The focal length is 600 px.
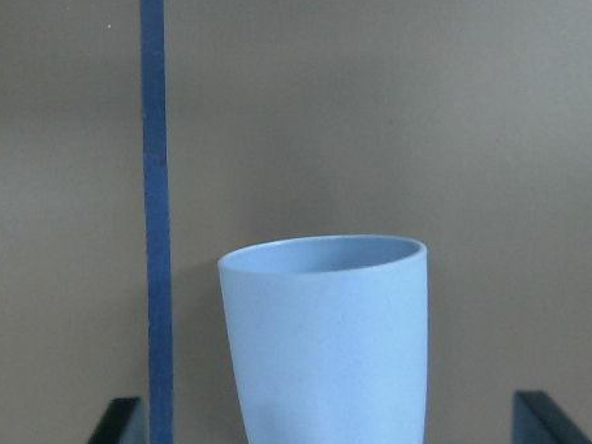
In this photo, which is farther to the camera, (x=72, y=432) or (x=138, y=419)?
(x=72, y=432)

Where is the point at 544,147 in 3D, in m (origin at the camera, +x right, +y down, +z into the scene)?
(0.122, -0.036, 0.298)

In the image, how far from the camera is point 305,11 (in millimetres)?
274

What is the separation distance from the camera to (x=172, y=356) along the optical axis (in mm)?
267

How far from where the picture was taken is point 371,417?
0.21 meters

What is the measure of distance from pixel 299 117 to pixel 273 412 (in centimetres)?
12.8

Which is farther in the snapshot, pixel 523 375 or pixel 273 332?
pixel 523 375

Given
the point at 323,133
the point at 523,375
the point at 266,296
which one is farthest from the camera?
the point at 523,375

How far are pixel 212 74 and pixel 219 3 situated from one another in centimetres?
3.3

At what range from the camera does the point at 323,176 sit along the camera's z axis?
0.28 meters

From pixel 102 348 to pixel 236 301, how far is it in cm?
7.5

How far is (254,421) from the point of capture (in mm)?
236

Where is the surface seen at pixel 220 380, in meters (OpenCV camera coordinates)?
(-0.034, 0.070, 0.272)

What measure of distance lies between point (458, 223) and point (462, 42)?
87mm

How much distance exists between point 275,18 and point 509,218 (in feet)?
0.48

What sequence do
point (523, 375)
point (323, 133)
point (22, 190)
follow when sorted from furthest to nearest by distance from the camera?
point (523, 375) > point (323, 133) > point (22, 190)

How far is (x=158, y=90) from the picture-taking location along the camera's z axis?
0.26m

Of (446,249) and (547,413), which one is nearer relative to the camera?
(547,413)

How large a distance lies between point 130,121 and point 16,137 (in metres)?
0.05

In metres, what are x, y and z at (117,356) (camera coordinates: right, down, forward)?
(-0.077, 0.058, 0.263)

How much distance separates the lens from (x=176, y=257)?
26.6cm

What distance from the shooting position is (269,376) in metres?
0.22

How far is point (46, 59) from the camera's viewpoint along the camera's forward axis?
25.4 centimetres
